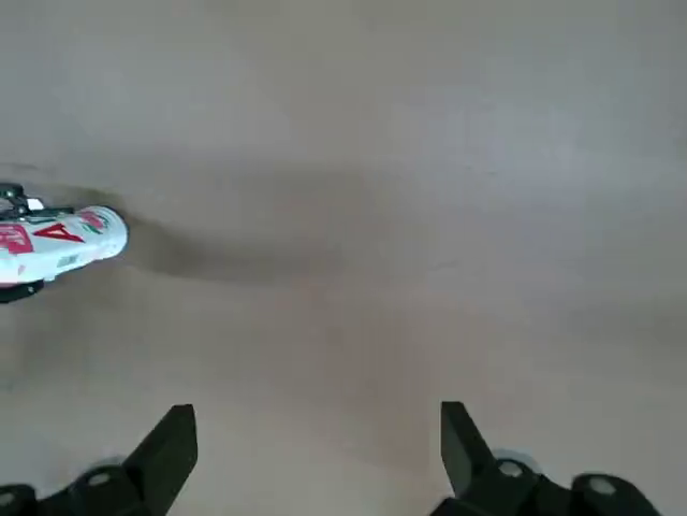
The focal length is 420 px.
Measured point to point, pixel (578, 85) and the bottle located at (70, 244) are 0.536 m apart.
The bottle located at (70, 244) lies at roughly 0.419 m from the camera.
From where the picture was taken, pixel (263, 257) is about 0.494 m away.
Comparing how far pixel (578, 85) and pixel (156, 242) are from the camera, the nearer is pixel (578, 85).
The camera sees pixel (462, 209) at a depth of 0.453 m.
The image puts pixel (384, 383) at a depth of 0.513 m.
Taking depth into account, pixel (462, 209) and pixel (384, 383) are 0.230 m apart.
